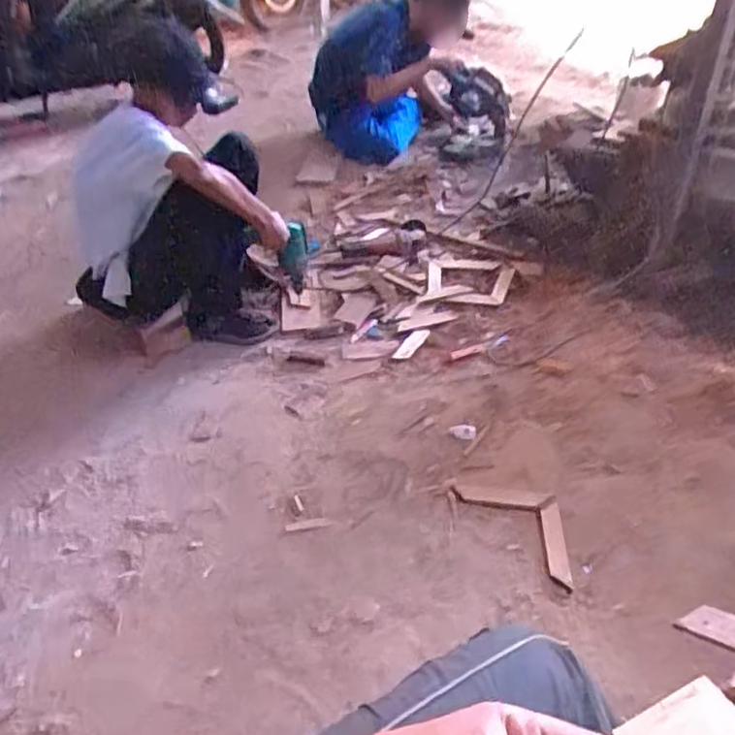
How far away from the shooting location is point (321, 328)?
6.066ft

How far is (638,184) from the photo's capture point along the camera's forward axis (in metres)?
1.73

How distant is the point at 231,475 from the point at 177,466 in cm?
12.1

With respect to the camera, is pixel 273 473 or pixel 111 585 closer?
pixel 111 585

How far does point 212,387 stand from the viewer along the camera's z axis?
5.620ft

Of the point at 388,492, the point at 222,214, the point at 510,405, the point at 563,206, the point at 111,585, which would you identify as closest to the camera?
the point at 111,585

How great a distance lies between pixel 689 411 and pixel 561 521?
1.427 ft

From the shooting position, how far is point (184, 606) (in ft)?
3.97

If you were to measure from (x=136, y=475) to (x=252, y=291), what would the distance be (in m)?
0.70

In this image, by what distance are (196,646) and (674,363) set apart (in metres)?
1.23

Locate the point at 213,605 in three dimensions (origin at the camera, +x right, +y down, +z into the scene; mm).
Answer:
(-276, 428, 1206)

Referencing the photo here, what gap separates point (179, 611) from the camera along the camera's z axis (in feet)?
3.95

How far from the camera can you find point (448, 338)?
1735 mm

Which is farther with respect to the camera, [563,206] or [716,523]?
[563,206]

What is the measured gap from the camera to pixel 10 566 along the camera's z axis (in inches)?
51.41

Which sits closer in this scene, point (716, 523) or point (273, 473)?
point (716, 523)

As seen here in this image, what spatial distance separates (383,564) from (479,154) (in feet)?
5.49

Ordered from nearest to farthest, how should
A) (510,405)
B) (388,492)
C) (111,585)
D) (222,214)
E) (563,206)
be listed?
(111,585)
(388,492)
(510,405)
(222,214)
(563,206)

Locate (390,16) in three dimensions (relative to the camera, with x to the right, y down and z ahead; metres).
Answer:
(0.062, -0.960, 1.838)

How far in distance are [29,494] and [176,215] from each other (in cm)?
79.3

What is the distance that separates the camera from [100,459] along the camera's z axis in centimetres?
152.7

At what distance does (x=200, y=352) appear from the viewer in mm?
1884

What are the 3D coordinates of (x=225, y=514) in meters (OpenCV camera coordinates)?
(-0.288, 0.298, 1.362)
